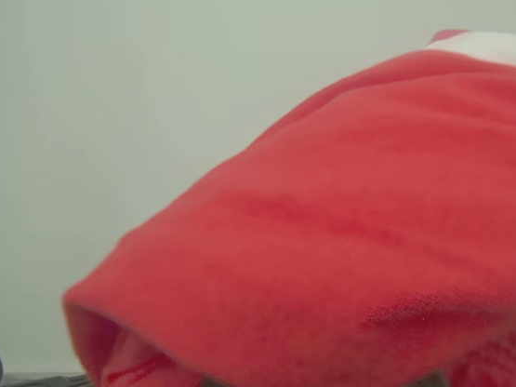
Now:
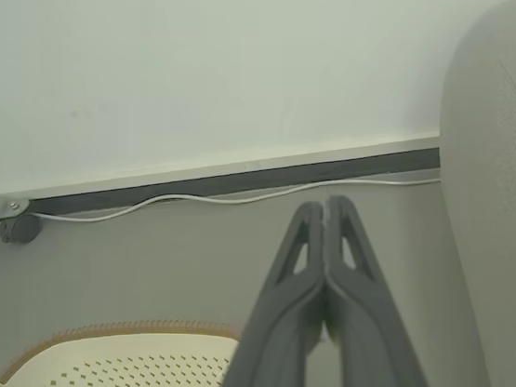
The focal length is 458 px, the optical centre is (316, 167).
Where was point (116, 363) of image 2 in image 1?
out of view
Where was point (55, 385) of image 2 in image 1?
out of view
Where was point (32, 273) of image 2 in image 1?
out of view
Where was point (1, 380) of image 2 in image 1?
out of view
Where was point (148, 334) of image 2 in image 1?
out of view
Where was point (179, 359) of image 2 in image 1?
out of view
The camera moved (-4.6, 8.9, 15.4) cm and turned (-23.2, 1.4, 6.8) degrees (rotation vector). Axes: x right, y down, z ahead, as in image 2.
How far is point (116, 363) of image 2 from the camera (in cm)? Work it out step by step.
Match in image 1: out of view, so can't triangulate
Estimated depth ≈ 49.2 cm
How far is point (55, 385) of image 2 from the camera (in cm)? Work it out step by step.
Match in image 1: out of view, so can't triangulate
Estimated depth ≈ 48.6 cm
